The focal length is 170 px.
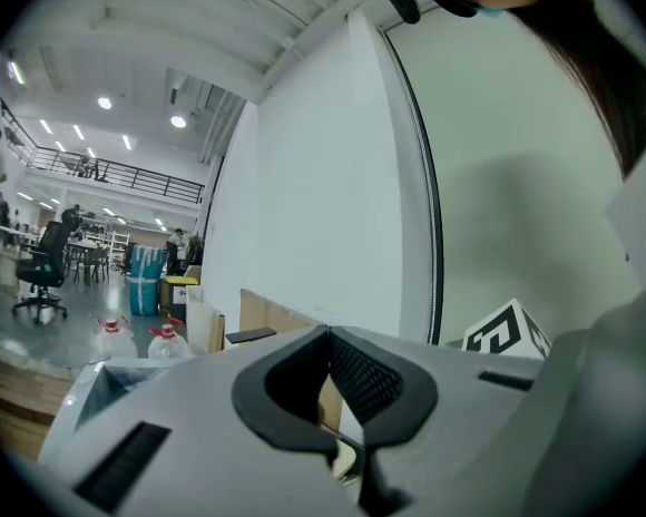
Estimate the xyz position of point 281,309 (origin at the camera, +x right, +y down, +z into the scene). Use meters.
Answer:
(-0.118, 0.144, 0.461)

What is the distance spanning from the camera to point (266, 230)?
649mm

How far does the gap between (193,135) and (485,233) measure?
24.744 ft

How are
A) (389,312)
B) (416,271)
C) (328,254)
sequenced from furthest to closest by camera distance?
(328,254) → (416,271) → (389,312)

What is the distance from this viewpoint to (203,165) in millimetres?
5280

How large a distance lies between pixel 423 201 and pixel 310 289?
363 millimetres

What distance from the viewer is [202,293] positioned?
72.38 inches

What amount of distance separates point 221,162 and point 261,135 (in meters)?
6.096

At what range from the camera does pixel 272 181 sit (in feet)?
2.240

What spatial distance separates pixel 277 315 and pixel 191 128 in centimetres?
711.2

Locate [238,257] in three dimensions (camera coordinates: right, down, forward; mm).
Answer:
(-463, 1, 875)

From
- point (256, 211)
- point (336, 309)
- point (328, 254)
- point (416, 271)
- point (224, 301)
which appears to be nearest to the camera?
point (416, 271)

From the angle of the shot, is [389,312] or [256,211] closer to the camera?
[389,312]

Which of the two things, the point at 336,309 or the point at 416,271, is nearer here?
the point at 416,271

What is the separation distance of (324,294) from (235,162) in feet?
5.667

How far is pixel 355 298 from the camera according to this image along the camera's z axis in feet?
0.958

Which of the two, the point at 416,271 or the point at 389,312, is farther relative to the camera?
the point at 416,271

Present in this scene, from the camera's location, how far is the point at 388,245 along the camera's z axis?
25.2 centimetres

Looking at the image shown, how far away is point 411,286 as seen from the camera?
26.2 centimetres

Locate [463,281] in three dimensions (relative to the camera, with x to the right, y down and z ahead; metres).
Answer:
(0.341, 0.061, 0.335)

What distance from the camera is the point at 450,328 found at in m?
0.344

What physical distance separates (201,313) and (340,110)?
1462mm

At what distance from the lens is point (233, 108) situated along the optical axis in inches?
134.19
